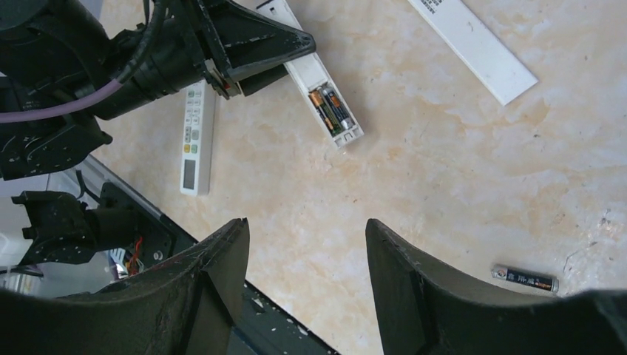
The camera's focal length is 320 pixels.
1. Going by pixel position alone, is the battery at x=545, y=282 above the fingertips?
no
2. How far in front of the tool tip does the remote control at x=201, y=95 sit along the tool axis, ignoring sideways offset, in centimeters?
25.9 centimeters
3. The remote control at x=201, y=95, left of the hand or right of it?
left
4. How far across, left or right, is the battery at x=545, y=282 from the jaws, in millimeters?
174 millimeters to the right
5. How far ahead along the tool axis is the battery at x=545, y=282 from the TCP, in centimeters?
1.1 centimeters
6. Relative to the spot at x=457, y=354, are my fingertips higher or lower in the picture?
higher
